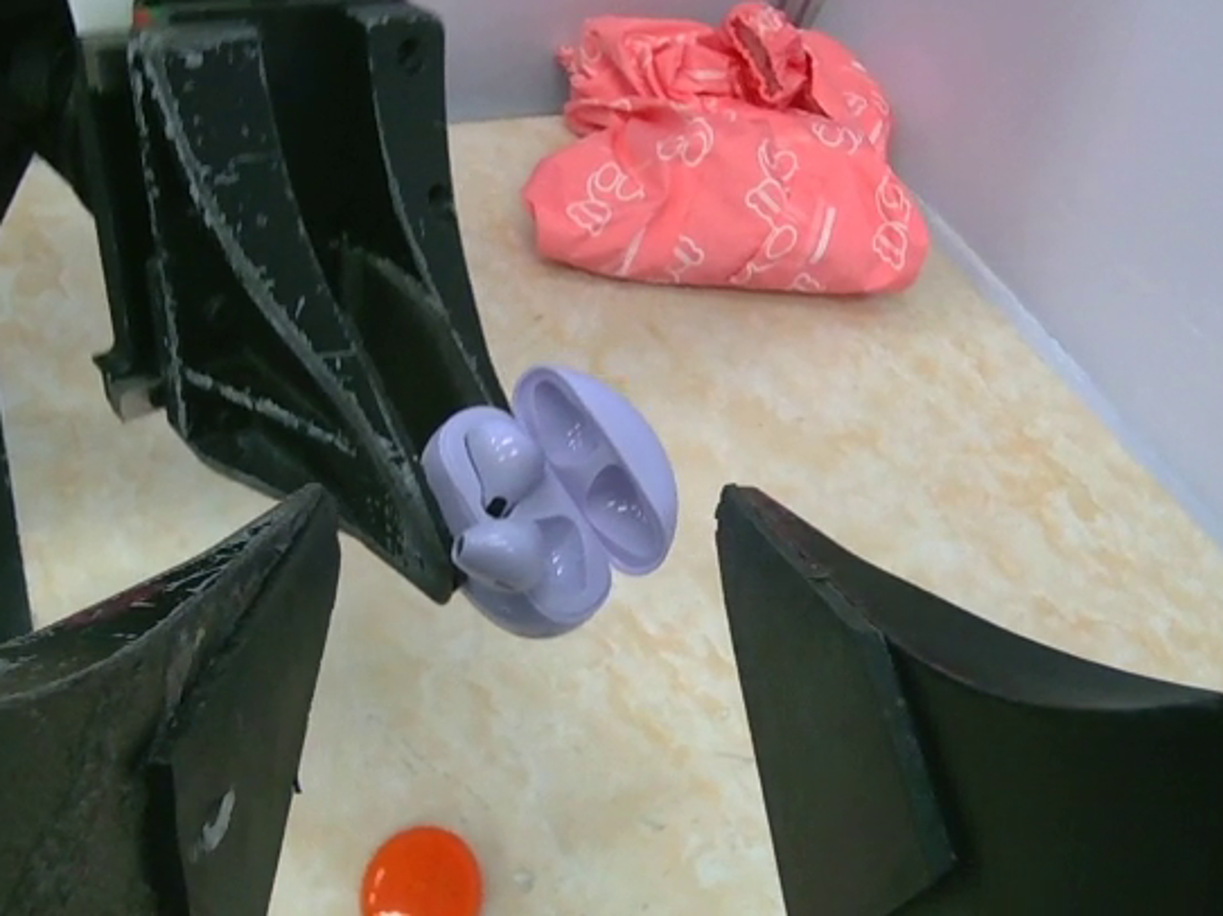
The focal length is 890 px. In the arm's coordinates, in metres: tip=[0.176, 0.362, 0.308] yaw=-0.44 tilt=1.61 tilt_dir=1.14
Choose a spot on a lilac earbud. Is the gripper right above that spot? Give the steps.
Lilac earbud: at (508, 465)
Going straight down, the gripper lands at: (505, 572)
Gap right in the picture ≈ -0.002 m
Gap up in the picture ≈ 0.018 m
Picture right, in the arm's axes = (cos(yaw), sin(yaw)) = (cos(-0.44), sin(-0.44)) = (0.905, -0.426)
Picture up, in the arm's axes = (-sin(yaw), cos(yaw)) = (0.426, 0.905)
Move = gap right × picture right + gap up × picture up = -0.002 × (0.905, -0.426) + 0.018 × (0.426, 0.905) = (0.006, 0.017) m
Goal = tip + move = (0.176, 0.362) + (0.006, 0.017) = (0.182, 0.379) m
Length of the move = √(0.006² + 0.017²) = 0.018 m
Lined up (within 0.02 m)? 0.018 < 0.02, so yes
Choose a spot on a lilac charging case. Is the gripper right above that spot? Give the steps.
Lilac charging case: at (605, 499)
Going straight down, the gripper lands at: (505, 572)
Gap right in the picture ≈ 0.019 m
Gap up in the picture ≈ 0.017 m
Picture right, in the arm's axes = (cos(yaw), sin(yaw)) = (cos(-0.44), sin(-0.44)) = (0.905, -0.426)
Picture up, in the arm's axes = (-sin(yaw), cos(yaw)) = (0.426, 0.905)
Move = gap right × picture right + gap up × picture up = 0.019 × (0.905, -0.426) + 0.017 × (0.426, 0.905) = (0.024, 0.007) m
Goal = tip + move = (0.176, 0.362) + (0.024, 0.007) = (0.200, 0.369) m
Length of the move = √(0.024² + 0.007²) = 0.025 m
Lined up (within 0.02 m)? 0.025 ≥ 0.02, so no
